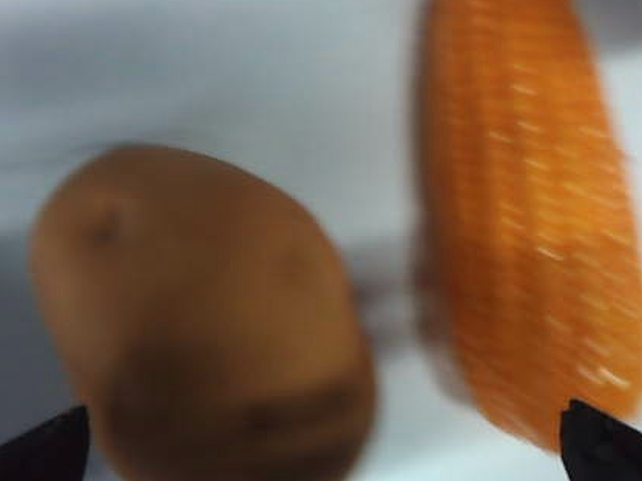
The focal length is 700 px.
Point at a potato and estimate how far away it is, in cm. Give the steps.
Location: (210, 339)
Edge pixels: (77, 394), (347, 284)
Span in pixels = sqrt((347 - 77)^2 + (394 - 284)^2) = 292 px
Actual span ≈ 6.7 cm
Distance = focal length * actual span / span in pixels = 700 * 6.7 / 292 = 16.1 cm
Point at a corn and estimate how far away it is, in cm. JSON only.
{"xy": [534, 224], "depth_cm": 17.9}
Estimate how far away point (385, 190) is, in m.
0.223
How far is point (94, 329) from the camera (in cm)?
14.6
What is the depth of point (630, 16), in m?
0.241
